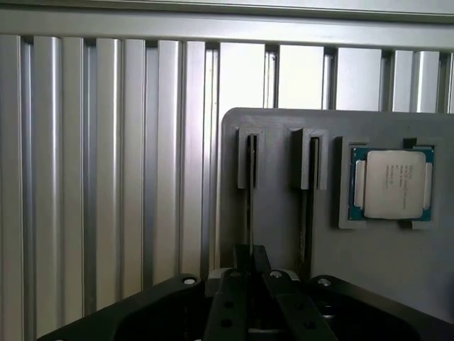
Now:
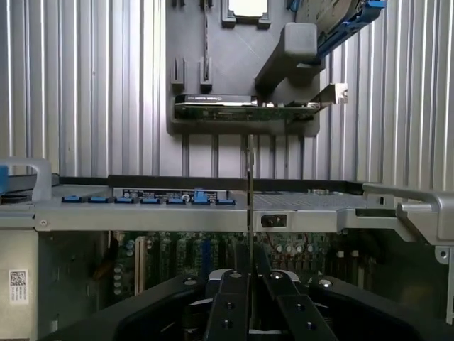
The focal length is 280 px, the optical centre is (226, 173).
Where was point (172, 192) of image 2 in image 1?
out of view
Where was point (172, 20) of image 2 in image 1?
[233, 217]
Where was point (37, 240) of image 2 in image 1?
out of view
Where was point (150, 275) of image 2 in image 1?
out of view
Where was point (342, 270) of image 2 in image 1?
out of view
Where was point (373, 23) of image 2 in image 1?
out of view
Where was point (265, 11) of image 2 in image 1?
[427, 205]
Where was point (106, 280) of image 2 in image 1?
out of view
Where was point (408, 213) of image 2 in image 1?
out of view
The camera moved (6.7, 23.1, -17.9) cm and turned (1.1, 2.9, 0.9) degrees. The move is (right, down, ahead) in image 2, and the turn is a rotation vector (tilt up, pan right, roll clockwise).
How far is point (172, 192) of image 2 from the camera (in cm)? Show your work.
Same point in image 1: out of view, so can't triangulate
Depth by eye ≈ 35.5 cm
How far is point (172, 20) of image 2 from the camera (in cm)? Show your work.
Same point in image 1: (233, 217)
Lens distortion: small
With the camera's turn undone = (233, 217) rotated by (-1.1, -2.9, -0.9) degrees = (220, 223)
Disparity in y = 223 − 20 = 203 px
Pixels from centre = 223 − 173 = 50 px
Depth = (focal length × move down − pixels from centre × move ahead) / disparity = (280 × 23.1 − 50 × (-17.9)) / 203 = (6468 − (-895)) / 203 = 7363 / 203 = 36.3 cm
